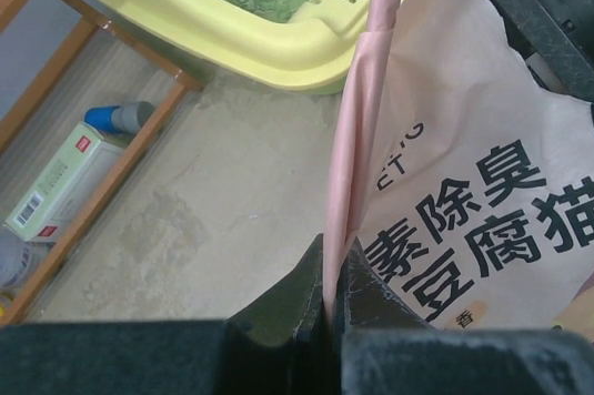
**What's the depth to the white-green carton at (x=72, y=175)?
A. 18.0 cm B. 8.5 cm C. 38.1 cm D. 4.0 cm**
C

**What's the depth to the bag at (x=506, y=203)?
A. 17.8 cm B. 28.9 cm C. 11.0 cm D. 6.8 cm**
A

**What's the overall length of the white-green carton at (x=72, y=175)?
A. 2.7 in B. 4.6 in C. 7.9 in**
B

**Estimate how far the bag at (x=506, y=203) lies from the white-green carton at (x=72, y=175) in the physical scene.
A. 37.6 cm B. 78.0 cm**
A

